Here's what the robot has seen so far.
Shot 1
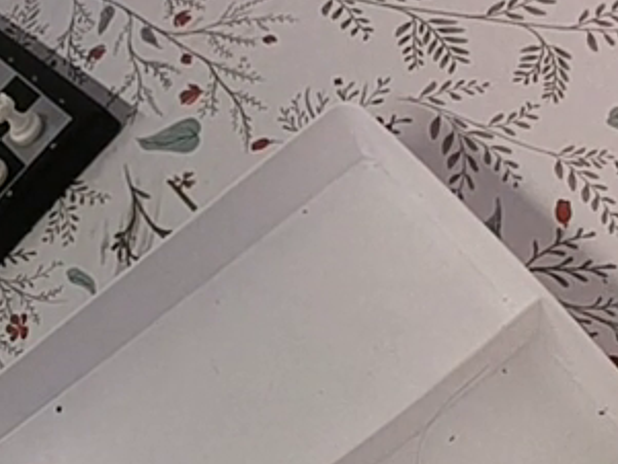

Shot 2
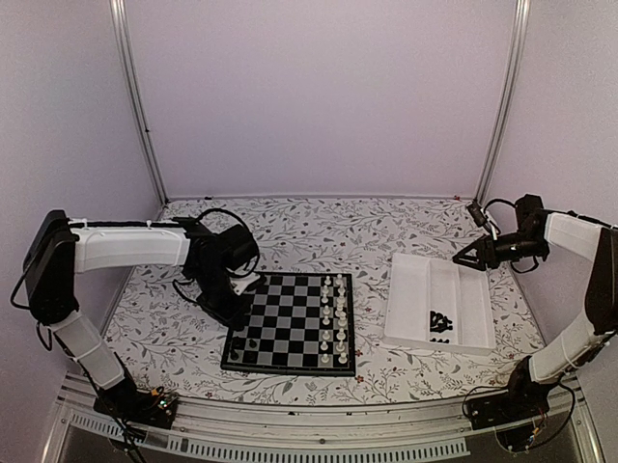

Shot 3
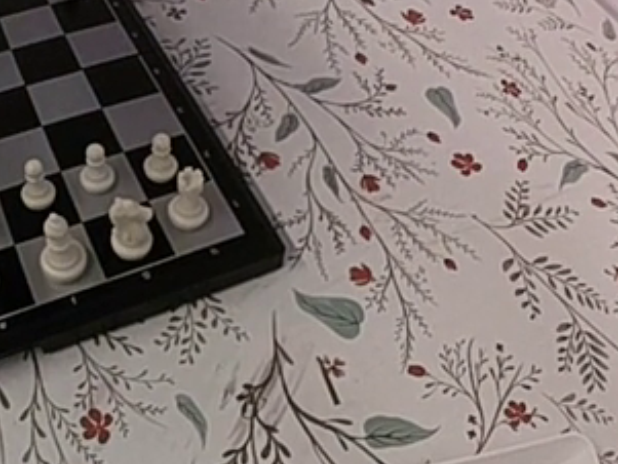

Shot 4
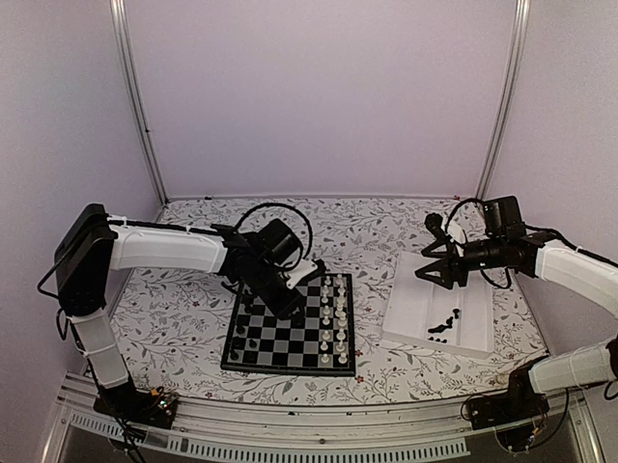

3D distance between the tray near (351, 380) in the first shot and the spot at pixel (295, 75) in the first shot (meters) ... 0.145
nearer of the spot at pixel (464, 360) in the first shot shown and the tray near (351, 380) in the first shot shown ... spot at pixel (464, 360) in the first shot shown
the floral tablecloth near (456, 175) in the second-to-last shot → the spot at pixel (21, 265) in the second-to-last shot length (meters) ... 0.226
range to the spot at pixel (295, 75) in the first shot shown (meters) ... 0.315
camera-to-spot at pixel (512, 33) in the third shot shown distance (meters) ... 0.460
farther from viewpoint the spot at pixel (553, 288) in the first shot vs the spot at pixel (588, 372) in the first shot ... spot at pixel (553, 288) in the first shot
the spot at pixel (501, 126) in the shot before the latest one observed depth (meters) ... 0.402
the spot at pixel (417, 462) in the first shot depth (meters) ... 0.223
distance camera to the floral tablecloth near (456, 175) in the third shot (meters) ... 0.372
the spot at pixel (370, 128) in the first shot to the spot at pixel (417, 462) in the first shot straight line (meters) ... 0.117
